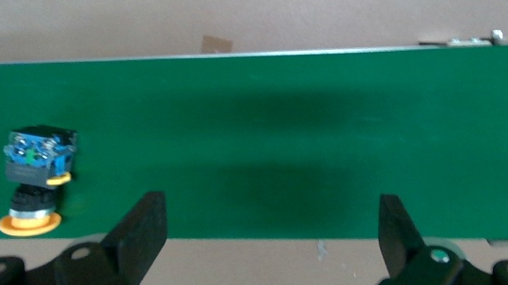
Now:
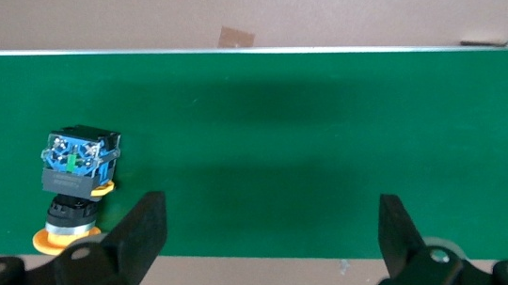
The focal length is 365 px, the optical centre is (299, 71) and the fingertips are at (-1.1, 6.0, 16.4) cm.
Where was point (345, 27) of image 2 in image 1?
[314, 32]
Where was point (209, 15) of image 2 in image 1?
[191, 25]
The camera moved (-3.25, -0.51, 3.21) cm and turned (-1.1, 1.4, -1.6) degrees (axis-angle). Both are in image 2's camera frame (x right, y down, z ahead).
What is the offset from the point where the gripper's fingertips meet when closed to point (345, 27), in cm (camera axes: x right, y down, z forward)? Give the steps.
Match in image 1: (314, 32)
Lens distortion: small
With the camera's turn undone = (314, 32) rotated by (1.1, -1.4, 1.6) degrees = (306, 25)
Parallax in x = 306 - 345 = -39 px
Pixels from centre = 306 - 299 = 7 px
Depth = (focal length * move right - pixels from centre * move ahead) / parallax = (365 * (-3.25) - 7 * 3.21) / (-39) = (-1186.25 - 22.47) / (-39) = -1208.72 / (-39) = 31.0 cm
Right of the camera = (x - centre x) * depth / focal length = (345 - 299) * 31.0 / 365 = 3.9 cm
Down from the camera = (y - centre y) * depth / focal length = (27 - 71) * 31.0 / 365 = -3.7 cm
Offset = (right, down, depth) - fingertips = (3.9, -3.7, 31.0) - (-1.1, 6.0, 16.4) = (5.0, -9.7, 14.6) cm
Would the fingertips close on that exact spot? no
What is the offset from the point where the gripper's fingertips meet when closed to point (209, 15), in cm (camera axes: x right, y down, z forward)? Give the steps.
Match in image 1: (191, 25)
Lens distortion: small
With the camera's turn undone = (191, 25) rotated by (1.1, -1.4, 1.6) degrees = (182, 14)
Parallax in x = 182 - 209 = -27 px
Pixels from centre = 182 - 299 = -117 px
Depth = (focal length * move right - pixels from centre * move ahead) / parallax = (365 * (-3.25) - (-117) * 3.21) / (-27) = (-1186.25 - (-375.57)) / (-27) = -810.68 / (-27) = 30.0 cm
Right of the camera = (x - centre x) * depth / focal length = (209 - 299) * 30.0 / 365 = -7.4 cm
Down from the camera = (y - centre y) * depth / focal length = (15 - 71) * 30.0 / 365 = -4.6 cm
Offset = (right, down, depth) - fingertips = (-7.4, -4.6, 30.0) - (-1.1, 6.0, 16.4) = (-6.3, -10.6, 13.6) cm
Would the fingertips close on that exact spot? no
